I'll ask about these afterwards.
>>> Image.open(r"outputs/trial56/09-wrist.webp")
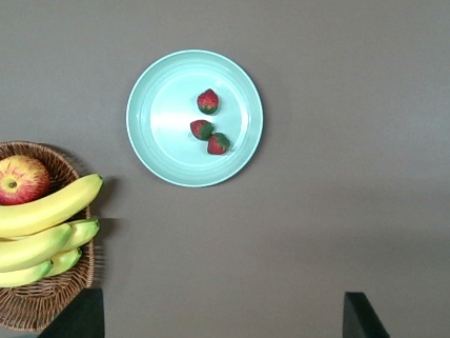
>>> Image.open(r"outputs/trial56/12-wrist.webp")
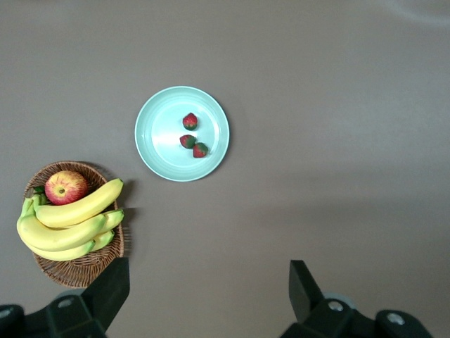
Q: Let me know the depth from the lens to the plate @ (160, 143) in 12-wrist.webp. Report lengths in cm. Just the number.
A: 58.9
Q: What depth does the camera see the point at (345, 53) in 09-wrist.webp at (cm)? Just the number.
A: 59.7
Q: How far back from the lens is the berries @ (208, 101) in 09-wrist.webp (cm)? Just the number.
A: 58.3
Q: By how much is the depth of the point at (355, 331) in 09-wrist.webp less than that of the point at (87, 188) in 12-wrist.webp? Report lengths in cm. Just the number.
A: 44.3
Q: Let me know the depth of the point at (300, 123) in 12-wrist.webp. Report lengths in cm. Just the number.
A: 58.7
